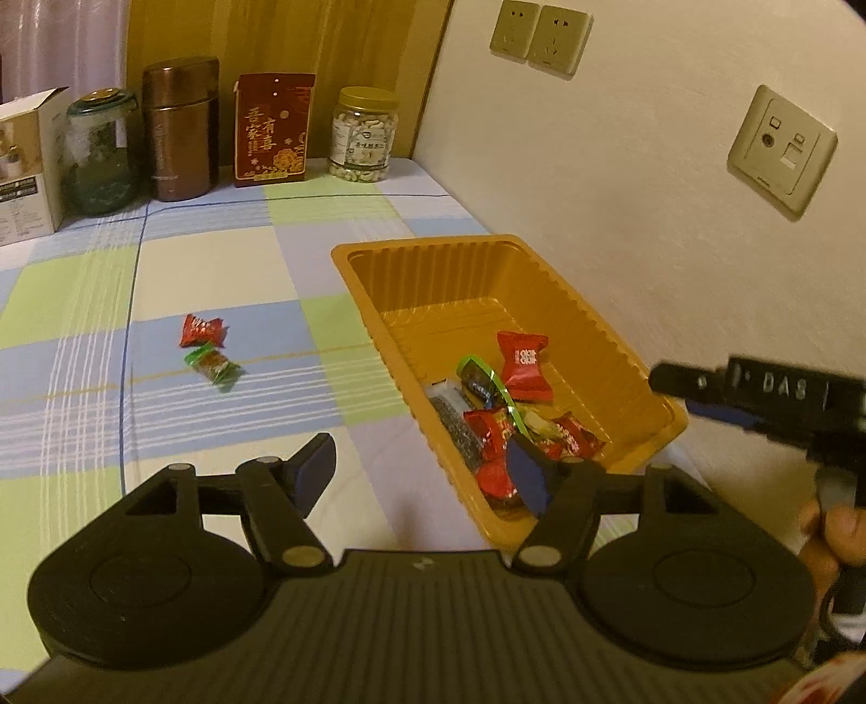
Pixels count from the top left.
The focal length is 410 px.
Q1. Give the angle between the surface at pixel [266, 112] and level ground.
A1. 90 deg

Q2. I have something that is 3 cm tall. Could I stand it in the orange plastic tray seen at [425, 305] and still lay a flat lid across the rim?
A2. yes

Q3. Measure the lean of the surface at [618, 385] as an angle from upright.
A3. 13 deg

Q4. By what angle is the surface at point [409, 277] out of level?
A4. 75 deg

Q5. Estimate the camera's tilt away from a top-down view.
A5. 46 deg

